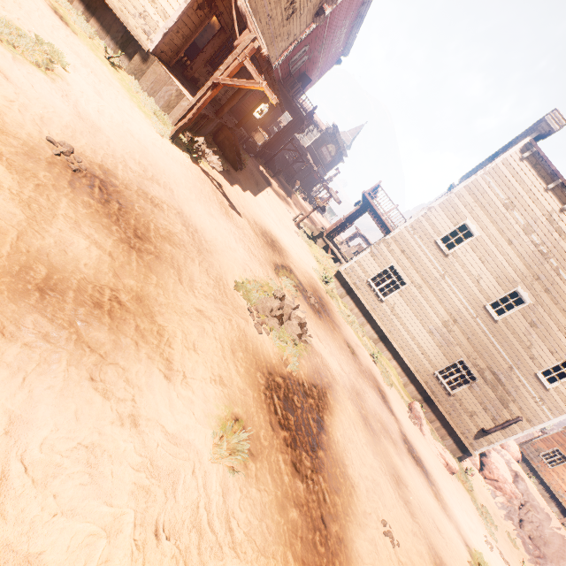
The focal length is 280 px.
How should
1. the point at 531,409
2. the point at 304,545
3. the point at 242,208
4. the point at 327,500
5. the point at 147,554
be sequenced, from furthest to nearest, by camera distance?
the point at 531,409 > the point at 242,208 > the point at 327,500 > the point at 304,545 > the point at 147,554

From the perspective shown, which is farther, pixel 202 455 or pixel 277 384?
pixel 277 384

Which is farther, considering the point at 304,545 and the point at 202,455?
the point at 304,545

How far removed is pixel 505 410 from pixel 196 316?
1714cm

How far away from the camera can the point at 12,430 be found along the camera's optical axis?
6.32 feet

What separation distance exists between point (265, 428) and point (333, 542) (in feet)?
5.59

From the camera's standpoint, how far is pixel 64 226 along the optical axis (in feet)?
11.0

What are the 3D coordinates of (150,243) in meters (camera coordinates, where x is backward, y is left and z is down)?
(-4.56, 2.13, -0.63)

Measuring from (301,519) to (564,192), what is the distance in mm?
16895

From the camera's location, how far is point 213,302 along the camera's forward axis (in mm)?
4992

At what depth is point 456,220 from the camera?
13.9 meters

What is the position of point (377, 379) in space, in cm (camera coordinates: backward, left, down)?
(-1163, -387, 398)

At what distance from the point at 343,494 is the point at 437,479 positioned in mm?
7794

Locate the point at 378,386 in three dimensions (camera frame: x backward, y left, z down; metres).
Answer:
(-11.16, -3.75, 4.06)

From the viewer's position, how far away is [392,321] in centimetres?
1530

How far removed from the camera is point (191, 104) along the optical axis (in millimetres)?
8922

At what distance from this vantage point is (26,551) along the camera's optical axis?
1.67 meters

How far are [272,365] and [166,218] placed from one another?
3.44 metres

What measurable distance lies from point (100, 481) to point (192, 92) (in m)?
11.9

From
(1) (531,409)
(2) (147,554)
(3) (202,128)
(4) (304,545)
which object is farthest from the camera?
(1) (531,409)

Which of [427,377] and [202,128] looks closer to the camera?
[202,128]

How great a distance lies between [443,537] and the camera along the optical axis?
7.28 metres

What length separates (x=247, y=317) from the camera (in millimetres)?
5621
